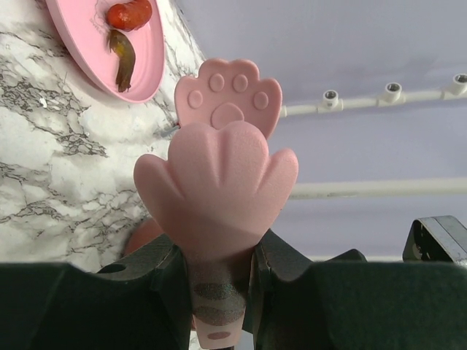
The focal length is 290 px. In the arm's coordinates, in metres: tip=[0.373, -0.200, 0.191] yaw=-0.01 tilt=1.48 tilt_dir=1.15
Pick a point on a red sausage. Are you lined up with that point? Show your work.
Red sausage: at (127, 17)
Spot straight below the gripper: left of the image
Offset right in the image ≈ 0.087 m
Offset up in the image ≈ 0.246 m
Image right, in the arm's axes = (cos(yaw), sin(yaw)) = (cos(-0.01), sin(-0.01)) = (1.000, -0.010)
Image up, in the arm's axes = (-sin(yaw), cos(yaw)) = (0.010, 1.000)
Move = offset right * image right + offset up * image up = 0.087 * (1.000, -0.010) + 0.246 * (0.010, 1.000) = (0.089, 0.245) m
New position = tip + move = (0.373, -0.200) + (0.089, 0.245) = (0.462, 0.045) m
Length of the move = sqrt(0.089^2 + 0.245^2) = 0.261 m
Lined up (within 0.02 m)? 0.261 >= 0.02, so no
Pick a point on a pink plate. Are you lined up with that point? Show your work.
Pink plate: at (82, 25)
Spot straight below the gripper: left of the image
Offset right in the image ≈ 0.051 m
Offset up in the image ≈ 0.207 m
Image right, in the arm's axes = (cos(yaw), sin(yaw)) = (cos(-0.01), sin(-0.01)) = (1.000, -0.010)
Image up, in the arm's axes = (-sin(yaw), cos(yaw)) = (0.010, 1.000)
Move = offset right * image right + offset up * image up = 0.051 * (1.000, -0.010) + 0.207 * (0.010, 1.000) = (0.053, 0.206) m
New position = tip + move = (0.373, -0.200) + (0.053, 0.206) = (0.426, 0.006) m
Length of the move = sqrt(0.053^2 + 0.206^2) = 0.213 m
Lined up (within 0.02 m)? 0.213 >= 0.02, so no
